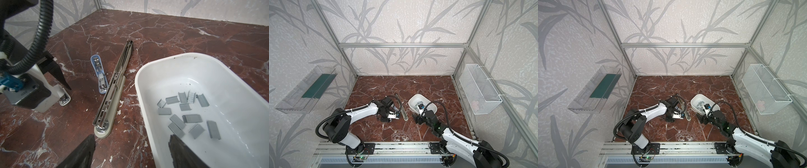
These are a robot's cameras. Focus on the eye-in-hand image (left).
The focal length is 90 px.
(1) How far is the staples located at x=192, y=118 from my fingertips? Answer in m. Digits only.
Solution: 0.147
